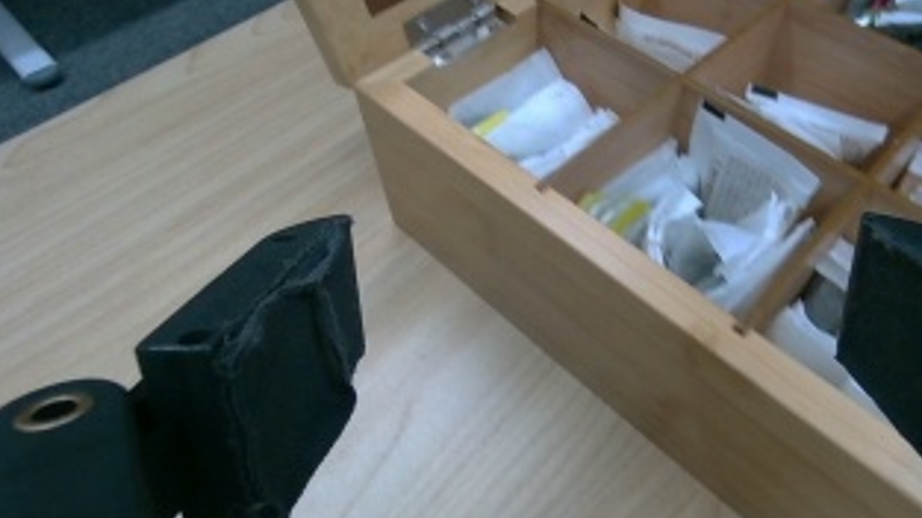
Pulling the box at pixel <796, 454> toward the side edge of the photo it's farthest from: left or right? left
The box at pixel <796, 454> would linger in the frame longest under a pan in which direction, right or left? right
